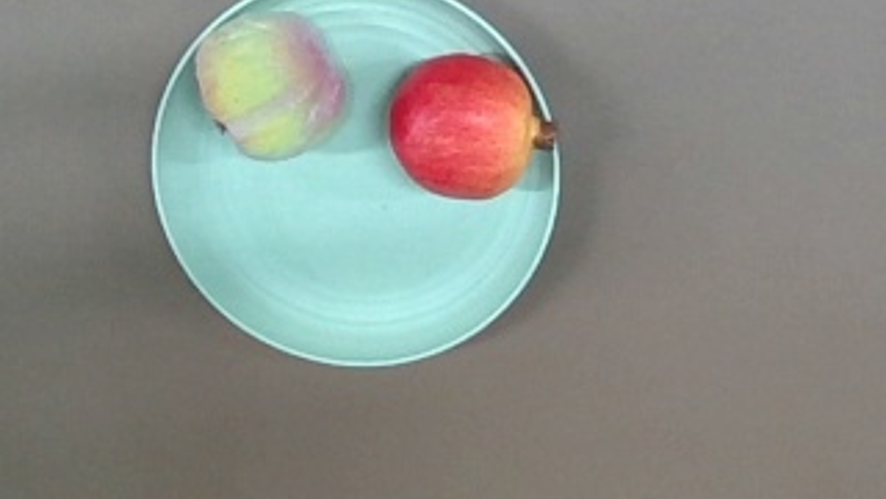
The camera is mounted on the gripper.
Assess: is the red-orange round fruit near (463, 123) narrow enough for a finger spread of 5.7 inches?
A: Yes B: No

A

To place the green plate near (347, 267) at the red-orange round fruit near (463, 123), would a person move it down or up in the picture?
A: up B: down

A

